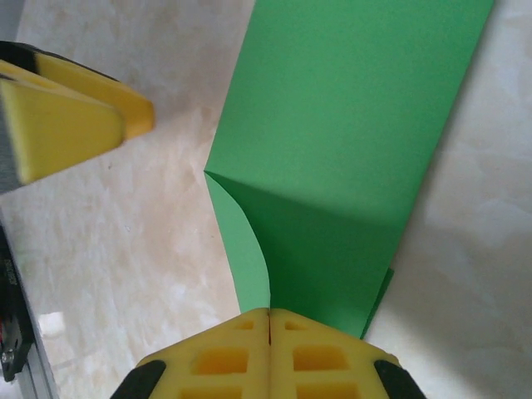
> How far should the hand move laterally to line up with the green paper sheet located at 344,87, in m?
Around 0.030 m right.
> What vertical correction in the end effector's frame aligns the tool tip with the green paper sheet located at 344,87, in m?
You'd move 0.058 m up.
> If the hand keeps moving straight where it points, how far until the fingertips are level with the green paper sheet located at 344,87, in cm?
Around 6.5 cm forward.
